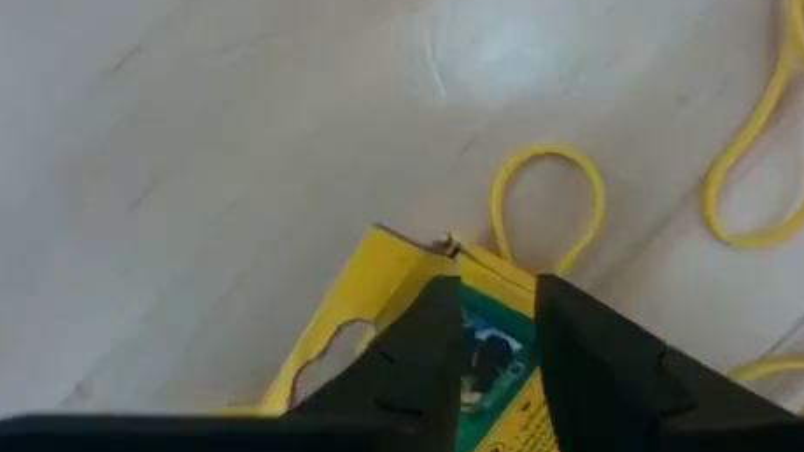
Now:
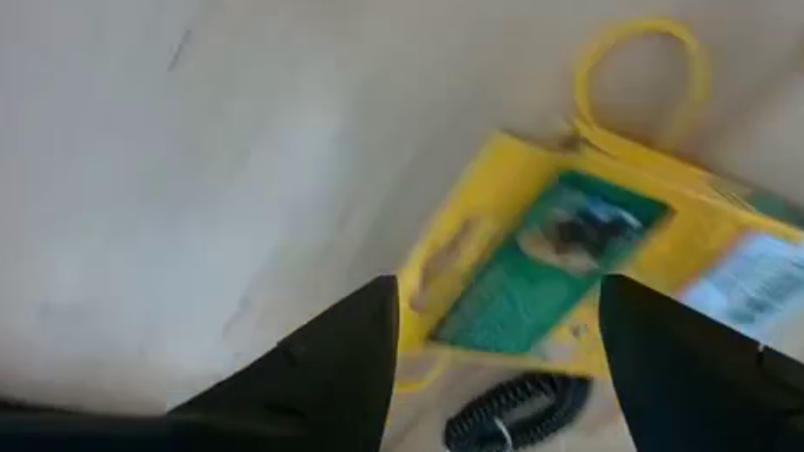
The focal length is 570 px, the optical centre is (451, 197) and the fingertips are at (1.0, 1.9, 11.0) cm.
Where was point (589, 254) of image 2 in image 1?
[476, 387]
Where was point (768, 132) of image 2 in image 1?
[662, 280]
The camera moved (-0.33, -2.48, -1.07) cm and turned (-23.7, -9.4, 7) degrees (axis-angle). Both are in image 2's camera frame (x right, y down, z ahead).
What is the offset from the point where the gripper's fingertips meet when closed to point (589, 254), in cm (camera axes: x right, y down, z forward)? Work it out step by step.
Same point in image 1: (476, 387)
Lens distortion: small
Without the rotation = (476, 387) rotated by (23.7, 9.4, -7) degrees = (577, 136)
Shift in y = 136 - 254 = -118 px
Pixels from centre = 136 - 197 = -61 px
Depth = (focal length * move down - pixels from centre * move ahead) / shift = (570 * (-2.48) - (-61) * (-1.07)) / (-118) = (-1413.6 - 65.27) / (-118) = -1478.87 / (-118) = 12.5 cm
Right of the camera = (x - centre x) * depth / focal length = (589 - 451) * 12.5 / 570 = 3.0 cm
Down from the camera = (y - centre y) * depth / focal length = (254 - 197) * 12.5 / 570 = 1.2 cm
Offset = (right, down, depth) - fingertips = (3.0, 1.2, 12.5) - (1.0, 1.9, 11.0) = (2.0, -0.7, 1.5) cm
Between the fingers? no
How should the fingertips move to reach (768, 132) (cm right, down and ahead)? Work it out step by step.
Same point in image 1: (662, 280)
Lens distortion: small
Without the rotation = (662, 280) rotated by (23.7, 9.4, -7) degrees = (782, 0)
Shift in y = 0 - 132 = -132 px
Pixels from centre = 0 - 197 = -197 px
Depth = (focal length * move down - pixels from centre * move ahead) / shift = (570 * (-2.48) - (-197) * (-1.07)) / (-132) = (-1413.6 - 210.79) / (-132) = -1624.39 / (-132) = 12.3 cm
Right of the camera = (x - centre x) * depth / focal length = (768 - 451) * 12.3 / 570 = 6.8 cm
Down from the camera = (y - centre y) * depth / focal length = (132 - 197) * 12.3 / 570 = -1.4 cm
Offset = (right, down, depth) - fingertips = (6.8, -1.4, 12.3) - (1.0, 1.9, 11.0) = (5.8, -3.3, 1.3) cm
Between the fingers? no
